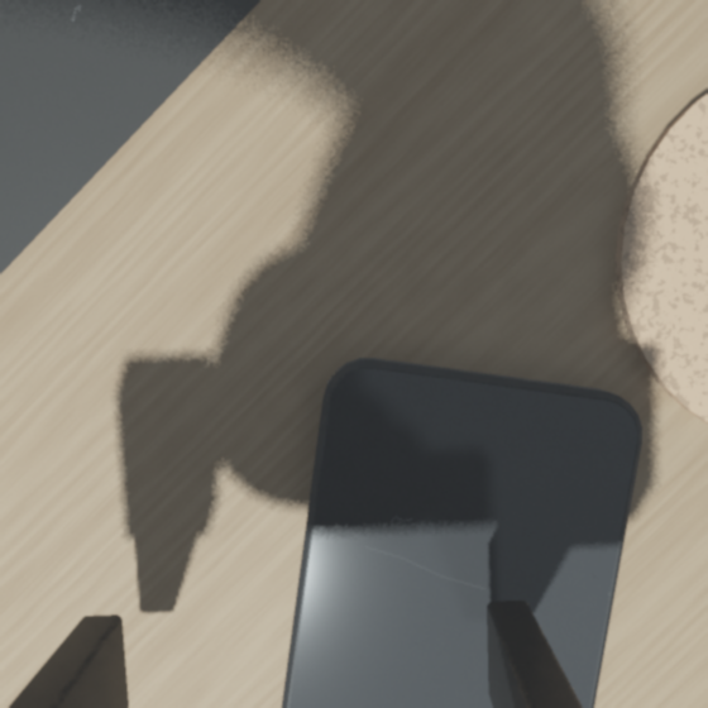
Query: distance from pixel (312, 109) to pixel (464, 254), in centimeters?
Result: Roughly 5.0cm in a straight line.
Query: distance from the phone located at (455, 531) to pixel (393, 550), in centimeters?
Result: Roughly 1.6cm in a straight line.
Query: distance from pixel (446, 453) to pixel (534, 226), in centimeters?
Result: Roughly 5.9cm in a straight line.
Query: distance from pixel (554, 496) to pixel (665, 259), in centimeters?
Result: Roughly 6.2cm in a straight line.
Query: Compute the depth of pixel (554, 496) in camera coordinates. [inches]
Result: Looks like 6.5in.
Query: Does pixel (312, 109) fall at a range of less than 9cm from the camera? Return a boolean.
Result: False
